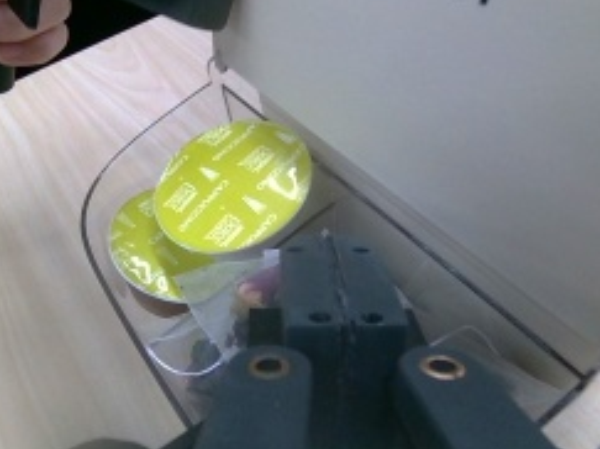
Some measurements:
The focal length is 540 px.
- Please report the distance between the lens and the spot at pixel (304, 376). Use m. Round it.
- About 0.07m.
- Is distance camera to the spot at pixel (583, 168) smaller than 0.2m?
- yes
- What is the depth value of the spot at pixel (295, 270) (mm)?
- The camera is 103mm from the spot at pixel (295, 270).
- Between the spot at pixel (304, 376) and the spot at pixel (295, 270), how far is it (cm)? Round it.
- Estimated: 3cm.
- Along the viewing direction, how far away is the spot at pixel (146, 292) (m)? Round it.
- The spot at pixel (146, 292) sits about 0.17m away.
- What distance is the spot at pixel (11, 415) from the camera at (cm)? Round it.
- About 25cm.
